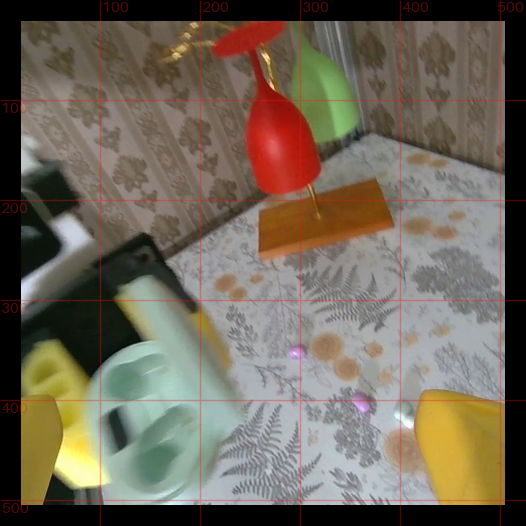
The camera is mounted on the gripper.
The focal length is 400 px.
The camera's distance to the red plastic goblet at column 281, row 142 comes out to 43 cm.
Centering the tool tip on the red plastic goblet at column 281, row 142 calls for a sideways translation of 5 cm to the right.
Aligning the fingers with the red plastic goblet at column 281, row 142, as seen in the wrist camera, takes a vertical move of 1 cm up.
